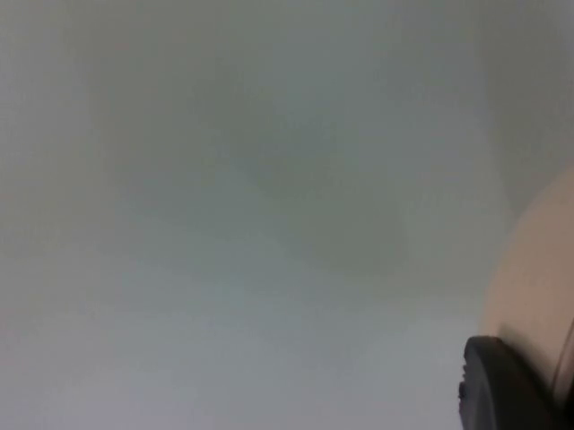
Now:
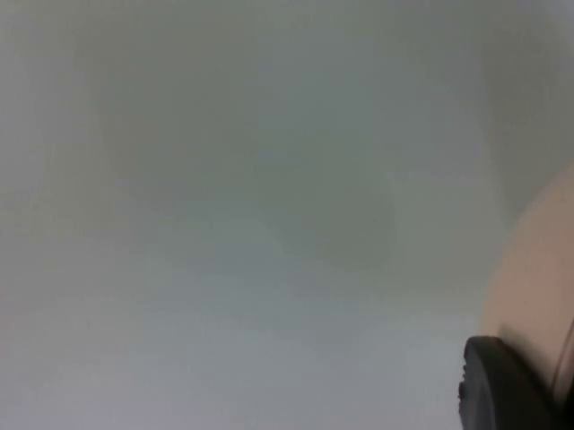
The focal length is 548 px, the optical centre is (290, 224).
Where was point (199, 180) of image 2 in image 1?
[202, 172]
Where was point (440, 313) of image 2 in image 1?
[445, 304]
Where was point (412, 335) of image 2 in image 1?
[417, 326]
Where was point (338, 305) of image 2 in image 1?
[342, 297]
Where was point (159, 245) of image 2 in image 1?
[162, 238]
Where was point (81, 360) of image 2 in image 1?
[85, 353]
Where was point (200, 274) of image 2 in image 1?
[204, 266]
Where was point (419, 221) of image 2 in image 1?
[424, 212]
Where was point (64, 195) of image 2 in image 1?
[66, 188]
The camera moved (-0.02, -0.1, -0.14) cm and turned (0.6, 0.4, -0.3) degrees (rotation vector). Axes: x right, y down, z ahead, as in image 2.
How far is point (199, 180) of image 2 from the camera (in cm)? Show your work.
In image 1: (202, 172)
Lens distortion: small
Corrected for the turn = (202, 172) rotated by (-0.6, -0.4, 0.3) degrees = (198, 177)
Shift in y = 177 - 180 = -3 px, too small to triangulate
Depth ≈ 24.0 cm
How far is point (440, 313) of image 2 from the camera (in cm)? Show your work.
In image 1: (445, 304)
Lens distortion: small
Corrected for the turn = (445, 304) rotated by (-0.6, -0.4, 0.3) degrees = (441, 311)
Shift in y = 311 - 313 = -2 px, too small to triangulate
Depth ≈ 25.1 cm
